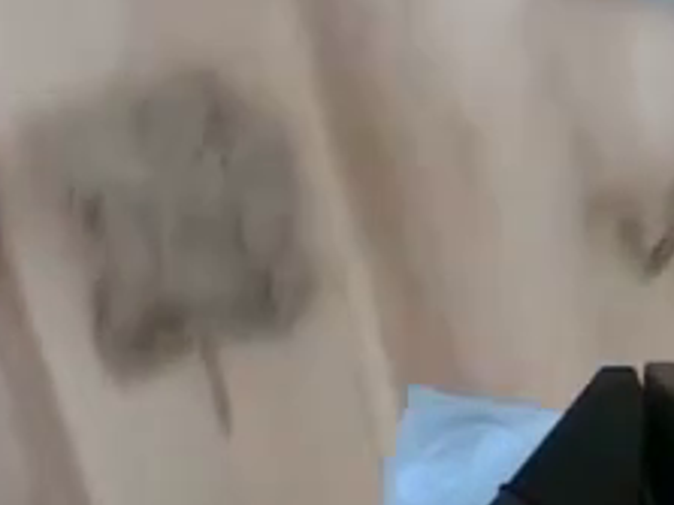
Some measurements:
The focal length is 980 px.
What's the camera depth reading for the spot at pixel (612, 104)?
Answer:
That's 272 mm.
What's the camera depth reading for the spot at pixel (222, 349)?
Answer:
286 mm.
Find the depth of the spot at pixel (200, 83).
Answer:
Looks like 274 mm.
